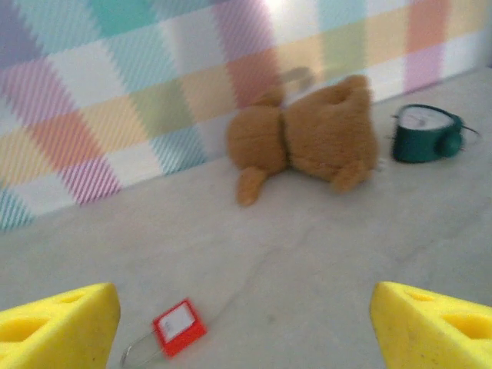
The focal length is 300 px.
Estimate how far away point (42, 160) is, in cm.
52.2
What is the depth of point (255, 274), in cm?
35.7
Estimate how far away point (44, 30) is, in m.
0.429
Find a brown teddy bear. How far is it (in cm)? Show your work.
Position in the image: (321, 136)
Opposite edges: (227, 151), (373, 130)
Size in the image = √((373 - 227)² + (151 - 130)²) = 148 px
Actual size ≈ 21.6 cm
Distance = focal length · actual size / size in the image = 300 · 21.6 / 148 = 43.8 cm
